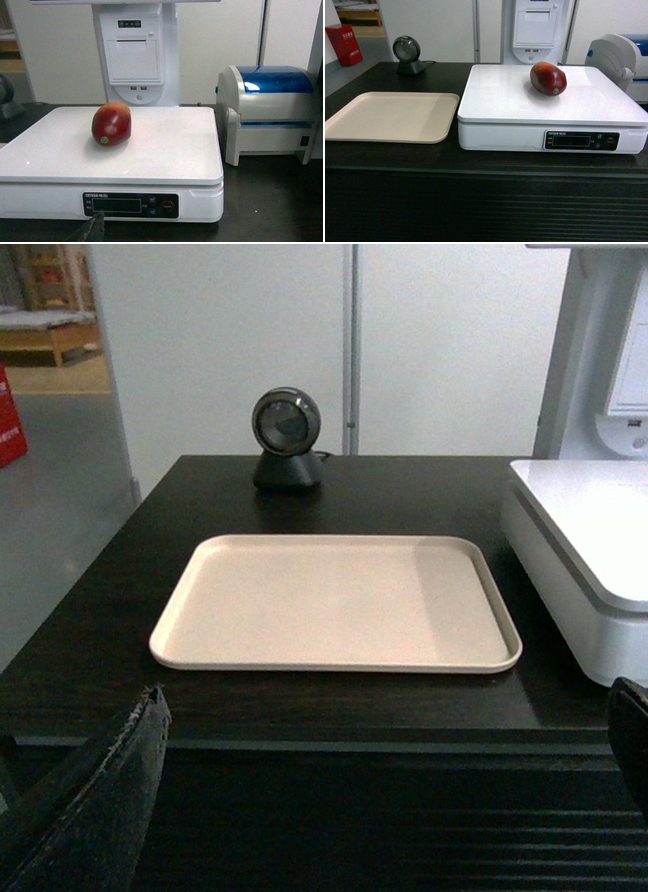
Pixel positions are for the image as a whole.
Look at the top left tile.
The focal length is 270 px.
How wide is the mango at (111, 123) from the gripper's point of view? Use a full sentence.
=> A gripper closing on the mango at (111, 123) needs an opening of about 2.3 inches.
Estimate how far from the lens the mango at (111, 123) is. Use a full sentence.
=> The mango at (111, 123) lies at roughly 15.8 inches from the camera.
